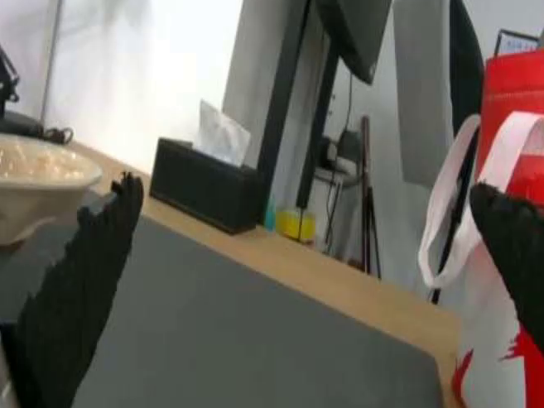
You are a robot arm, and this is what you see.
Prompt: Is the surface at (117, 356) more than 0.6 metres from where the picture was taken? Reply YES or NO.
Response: NO

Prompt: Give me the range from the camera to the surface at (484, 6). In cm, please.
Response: approx. 258.2 centimetres

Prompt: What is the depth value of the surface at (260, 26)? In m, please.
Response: approx. 1.023 metres

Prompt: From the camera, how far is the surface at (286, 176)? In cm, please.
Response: approx. 140.2 centimetres

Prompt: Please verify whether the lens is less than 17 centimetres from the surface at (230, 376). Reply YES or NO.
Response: NO

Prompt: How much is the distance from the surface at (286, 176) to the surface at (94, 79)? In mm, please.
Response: approx. 647 millimetres

